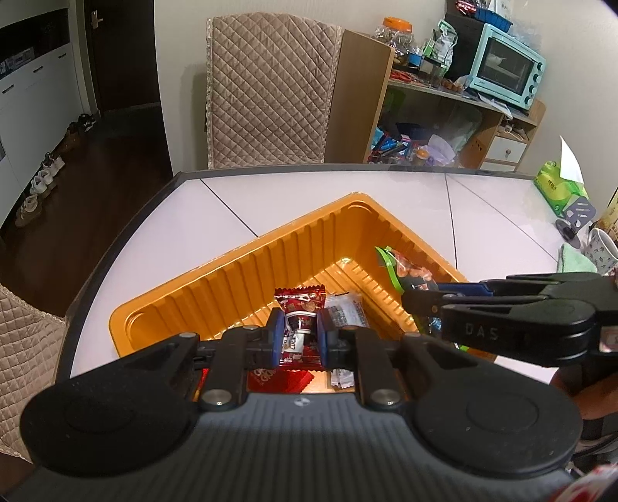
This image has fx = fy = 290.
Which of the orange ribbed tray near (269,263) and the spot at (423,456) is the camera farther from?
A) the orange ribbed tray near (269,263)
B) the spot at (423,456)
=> A
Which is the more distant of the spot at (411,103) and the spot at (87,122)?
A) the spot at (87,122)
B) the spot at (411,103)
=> A
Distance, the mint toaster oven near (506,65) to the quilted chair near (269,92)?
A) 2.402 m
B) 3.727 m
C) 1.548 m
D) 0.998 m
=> D
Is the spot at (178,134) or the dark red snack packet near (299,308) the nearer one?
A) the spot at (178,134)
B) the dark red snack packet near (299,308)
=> B
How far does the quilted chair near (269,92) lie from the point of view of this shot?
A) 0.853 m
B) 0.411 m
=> A
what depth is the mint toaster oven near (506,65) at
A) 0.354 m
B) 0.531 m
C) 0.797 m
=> C
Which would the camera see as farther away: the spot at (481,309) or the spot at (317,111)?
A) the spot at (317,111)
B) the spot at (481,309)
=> A
